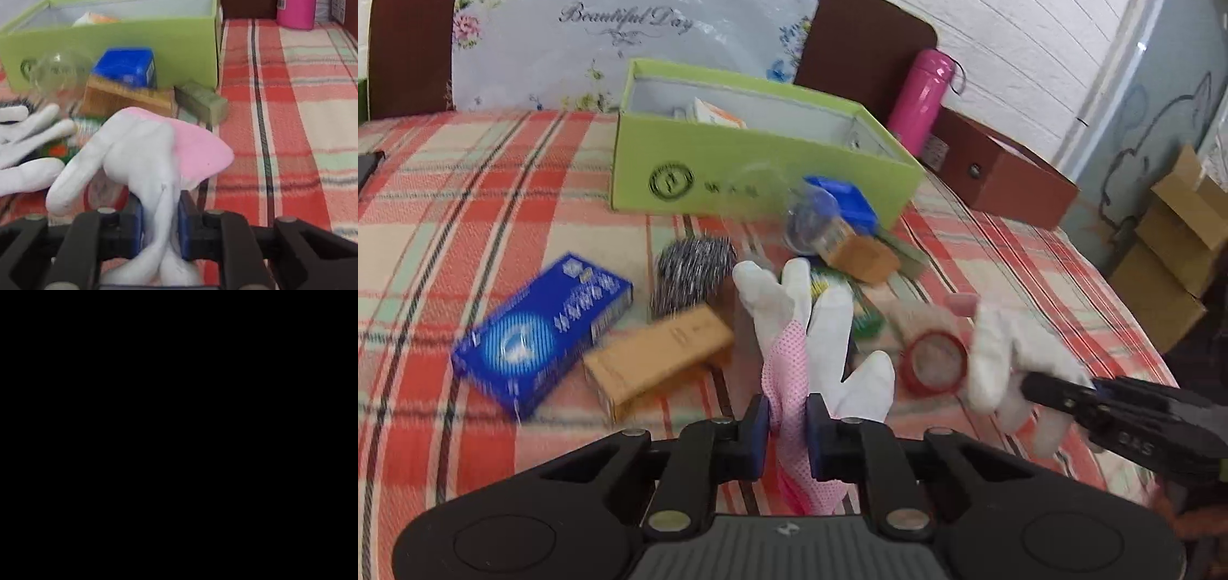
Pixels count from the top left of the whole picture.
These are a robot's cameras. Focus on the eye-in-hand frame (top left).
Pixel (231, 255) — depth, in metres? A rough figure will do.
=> 0.07 metres
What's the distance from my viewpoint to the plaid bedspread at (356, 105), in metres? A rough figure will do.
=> 0.32 metres
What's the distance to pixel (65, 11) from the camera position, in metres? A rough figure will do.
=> 0.48 metres
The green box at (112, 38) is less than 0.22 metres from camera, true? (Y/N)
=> N
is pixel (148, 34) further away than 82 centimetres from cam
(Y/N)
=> N
